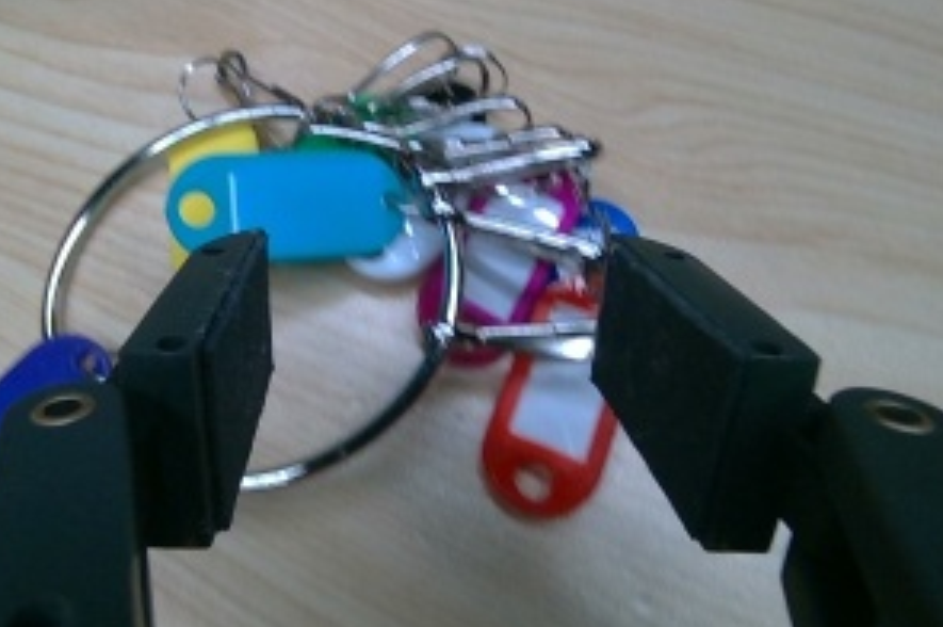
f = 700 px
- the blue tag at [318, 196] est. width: 2.2 centimetres.
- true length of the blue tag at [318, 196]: 4.5 centimetres.
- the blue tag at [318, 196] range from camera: 14.0 centimetres.
